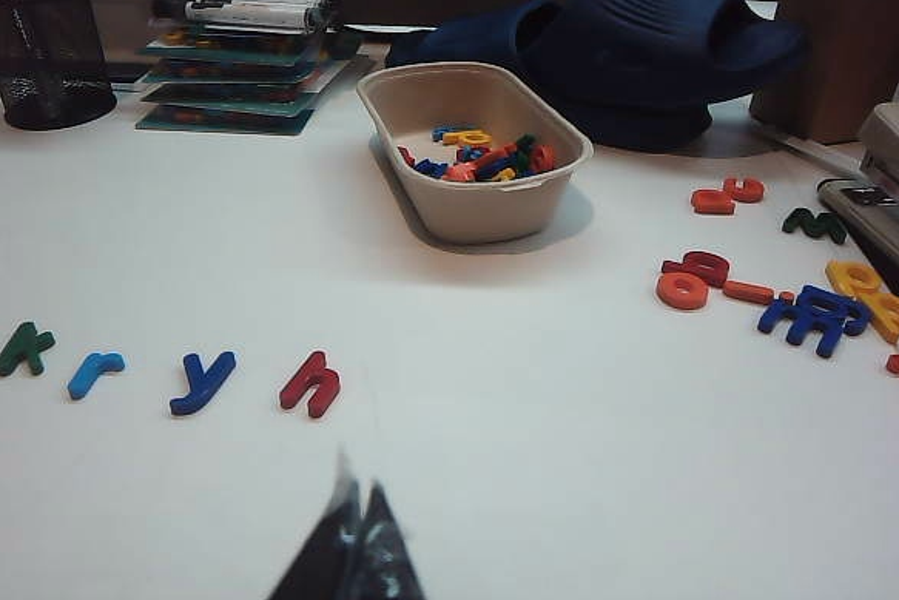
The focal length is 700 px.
The left/right gap between the gripper fingers and the beige tray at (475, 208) measures 3 cm right.
Ignoring sideways offset, the beige tray is ahead of the fingertips along the tool axis by 26 cm.
